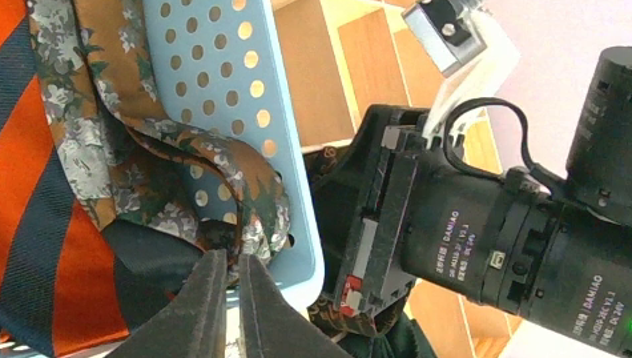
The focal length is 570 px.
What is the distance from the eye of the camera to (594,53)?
25.93 inches

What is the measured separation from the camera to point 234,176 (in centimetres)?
24.3

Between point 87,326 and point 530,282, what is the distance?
0.181m

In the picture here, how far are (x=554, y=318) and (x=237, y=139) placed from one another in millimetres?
162

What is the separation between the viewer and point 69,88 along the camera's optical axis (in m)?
0.258

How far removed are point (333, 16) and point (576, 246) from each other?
28.7 cm

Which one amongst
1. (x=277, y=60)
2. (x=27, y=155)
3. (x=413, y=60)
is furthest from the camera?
(x=413, y=60)

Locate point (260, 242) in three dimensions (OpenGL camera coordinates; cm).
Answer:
(-2.5, -2.8, -25.1)

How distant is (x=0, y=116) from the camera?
0.220 metres

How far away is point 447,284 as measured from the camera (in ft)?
0.898

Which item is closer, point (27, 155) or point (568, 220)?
point (27, 155)

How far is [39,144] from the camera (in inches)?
9.21

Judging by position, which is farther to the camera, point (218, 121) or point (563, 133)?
point (563, 133)

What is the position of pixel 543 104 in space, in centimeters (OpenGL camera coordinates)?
(25.6, 8.5, -69.0)

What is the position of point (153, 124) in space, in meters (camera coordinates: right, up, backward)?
(-0.075, 0.025, -0.257)

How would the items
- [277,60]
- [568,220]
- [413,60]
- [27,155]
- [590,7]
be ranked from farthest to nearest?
[590,7]
[413,60]
[277,60]
[568,220]
[27,155]

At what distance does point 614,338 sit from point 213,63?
0.706 feet

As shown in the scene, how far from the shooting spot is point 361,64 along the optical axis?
1.678 feet

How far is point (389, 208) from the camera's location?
268 mm

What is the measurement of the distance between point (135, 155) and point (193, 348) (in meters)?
0.211

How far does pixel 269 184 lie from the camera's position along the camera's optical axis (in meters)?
0.259

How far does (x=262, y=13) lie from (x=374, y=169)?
91mm

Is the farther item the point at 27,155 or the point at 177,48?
the point at 177,48
